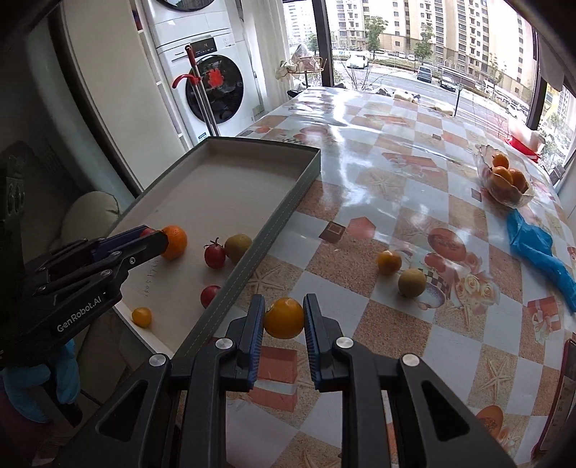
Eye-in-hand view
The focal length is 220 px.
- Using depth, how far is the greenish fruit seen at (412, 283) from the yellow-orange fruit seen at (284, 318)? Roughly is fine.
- 12 centimetres
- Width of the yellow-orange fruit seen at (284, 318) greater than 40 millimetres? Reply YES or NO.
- NO
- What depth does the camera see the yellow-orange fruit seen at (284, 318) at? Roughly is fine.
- 10 centimetres
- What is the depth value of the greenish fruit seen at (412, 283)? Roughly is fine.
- 16 centimetres
